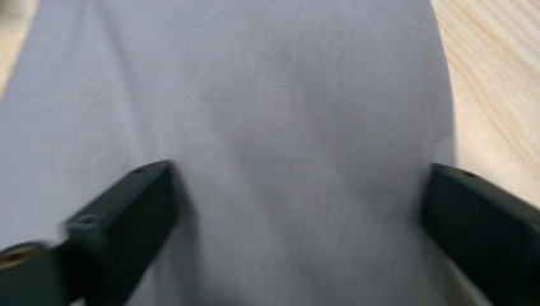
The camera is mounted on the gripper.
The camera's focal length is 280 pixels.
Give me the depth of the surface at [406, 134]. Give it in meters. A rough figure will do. It's roughly 0.09 meters from the lens.
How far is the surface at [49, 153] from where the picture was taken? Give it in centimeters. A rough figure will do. Roughly 10 centimeters.
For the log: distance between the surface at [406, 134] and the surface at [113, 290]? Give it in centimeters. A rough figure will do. roughly 9 centimeters
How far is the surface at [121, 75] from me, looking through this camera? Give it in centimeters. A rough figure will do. 11 centimeters or so.
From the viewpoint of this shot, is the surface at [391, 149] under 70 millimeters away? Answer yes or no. no
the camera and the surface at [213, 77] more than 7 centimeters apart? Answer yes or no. yes
